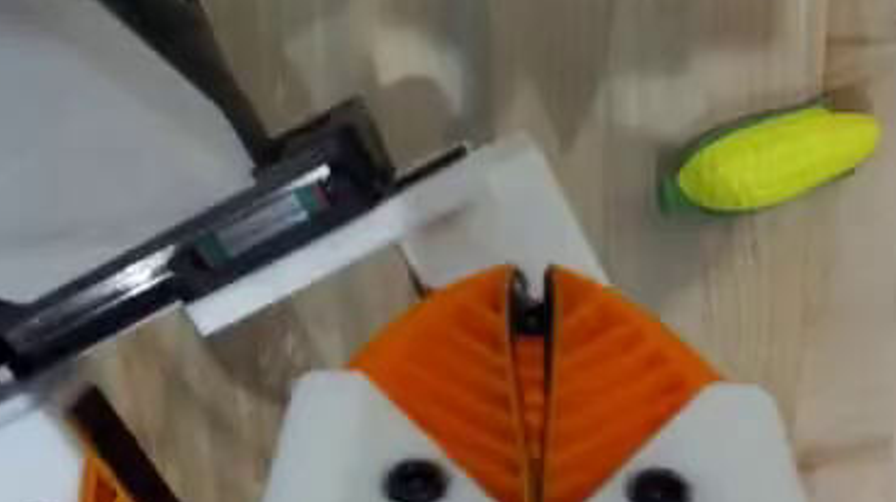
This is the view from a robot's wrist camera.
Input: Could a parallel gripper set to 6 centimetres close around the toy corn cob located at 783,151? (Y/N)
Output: Y.
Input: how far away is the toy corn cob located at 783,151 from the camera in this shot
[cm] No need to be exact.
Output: ~35 centimetres.
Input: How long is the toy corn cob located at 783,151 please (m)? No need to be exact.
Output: ~0.09 metres.
